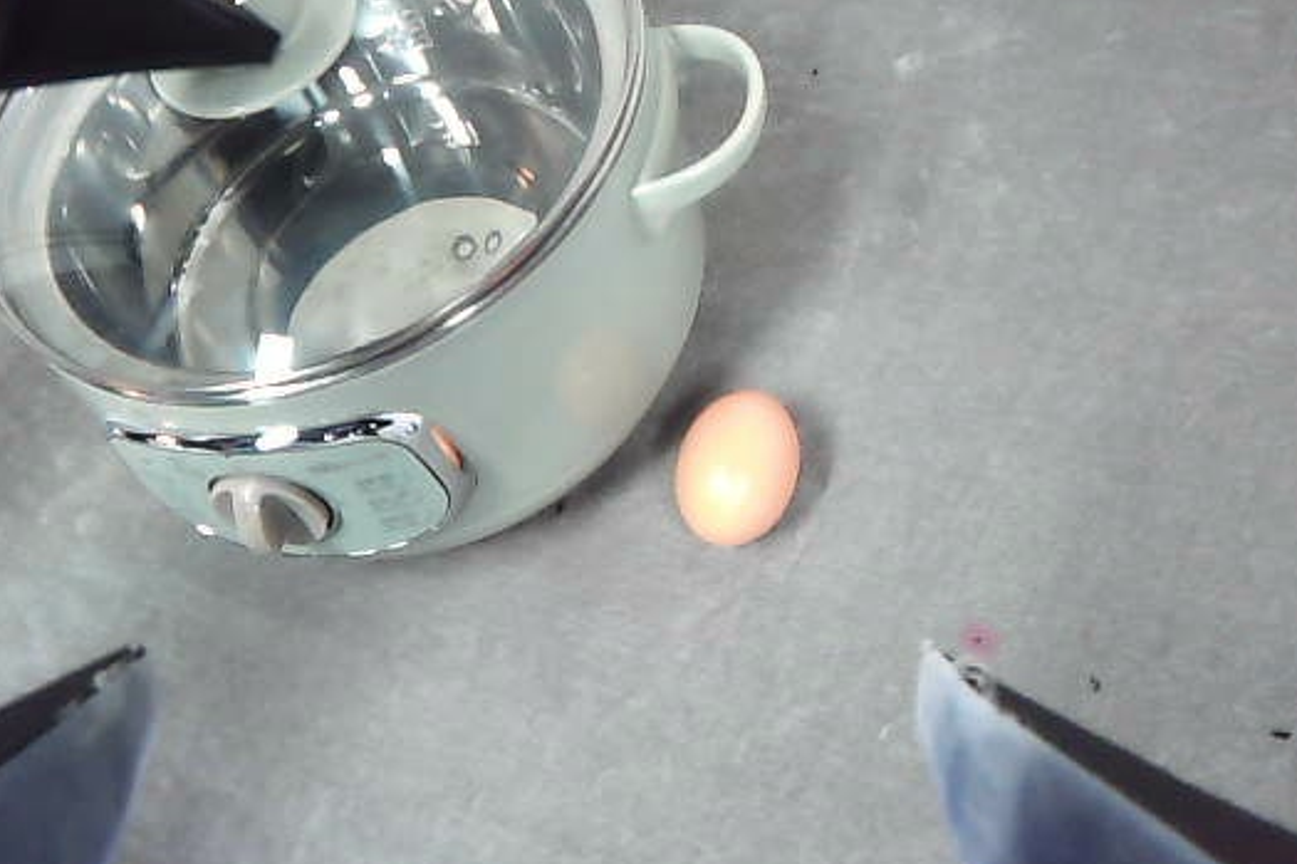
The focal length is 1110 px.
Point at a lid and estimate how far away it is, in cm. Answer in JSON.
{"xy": [204, 236], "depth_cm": 46.4}
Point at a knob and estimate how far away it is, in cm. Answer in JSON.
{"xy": [275, 516], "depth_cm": 35.7}
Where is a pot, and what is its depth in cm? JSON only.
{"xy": [362, 285], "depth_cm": 48.1}
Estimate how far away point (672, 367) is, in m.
0.456
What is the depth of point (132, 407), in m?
0.346
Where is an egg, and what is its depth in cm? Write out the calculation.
Position in the image: (736, 471)
Edge pixels: (738, 392), (738, 543)
Size in the image = 543 - 392 = 151 px
True size: about 5.5 cm
Distance = focal length * true size / size in the image = 1110 * 5.5 / 151 = 40.4 cm
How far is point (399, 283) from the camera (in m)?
0.478
